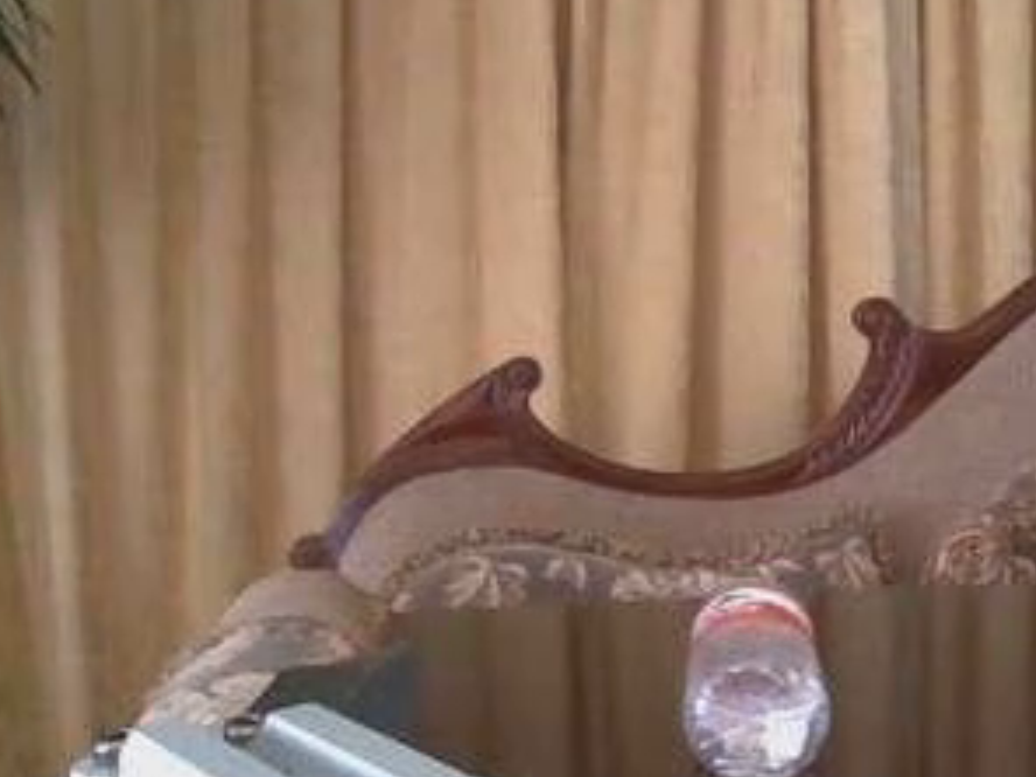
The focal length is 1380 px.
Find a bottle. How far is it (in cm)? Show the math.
Position in the image: (754, 684)
Edge pixels: (684, 684), (827, 684)
Apparent size = 827 - 684 = 143 px
Actual size: about 6.5 cm
Distance = focal length * actual size / apparent size = 1380 * 6.5 / 143 = 62.7 cm
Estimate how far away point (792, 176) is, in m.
2.624
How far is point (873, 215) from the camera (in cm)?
262.3
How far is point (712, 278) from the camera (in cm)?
265.8
